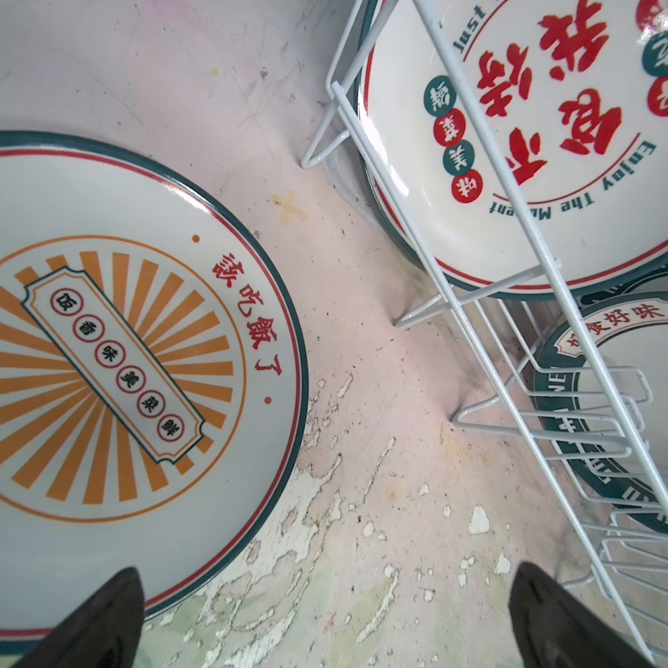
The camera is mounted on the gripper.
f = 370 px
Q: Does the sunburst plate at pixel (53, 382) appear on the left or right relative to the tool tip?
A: Left
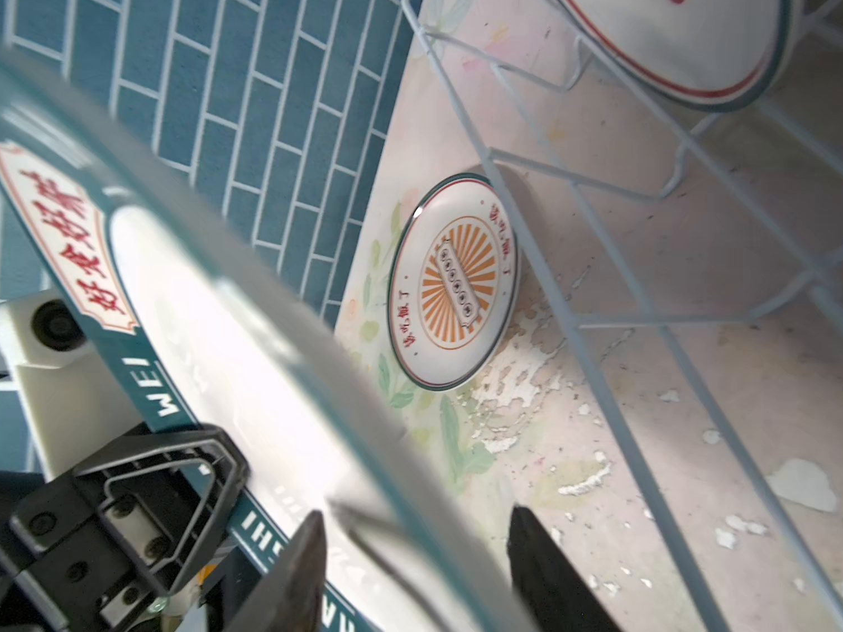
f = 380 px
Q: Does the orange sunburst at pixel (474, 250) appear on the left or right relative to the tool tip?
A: Right
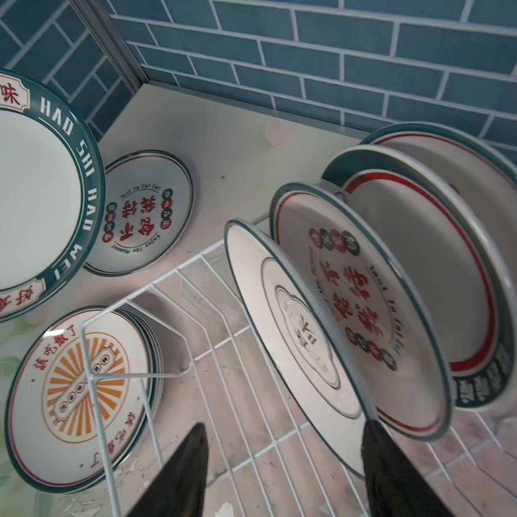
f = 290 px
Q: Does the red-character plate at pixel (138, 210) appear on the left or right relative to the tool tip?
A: Left
